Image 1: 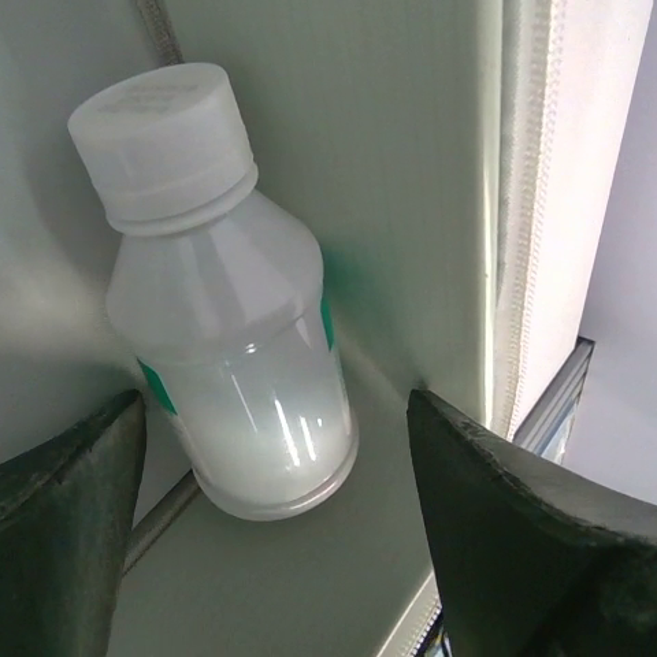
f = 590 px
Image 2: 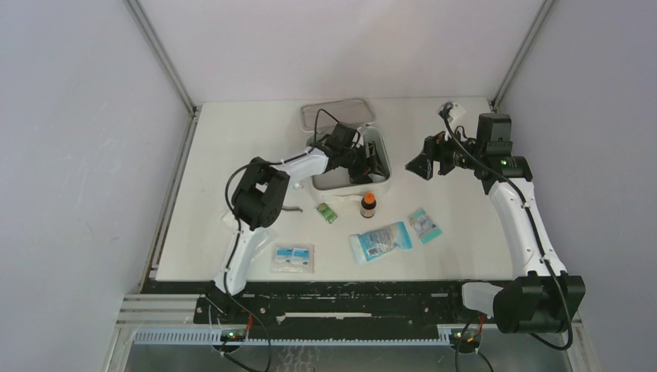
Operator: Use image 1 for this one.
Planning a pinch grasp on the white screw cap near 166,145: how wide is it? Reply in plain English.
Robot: The white screw cap near 166,145: about 1.0 in.
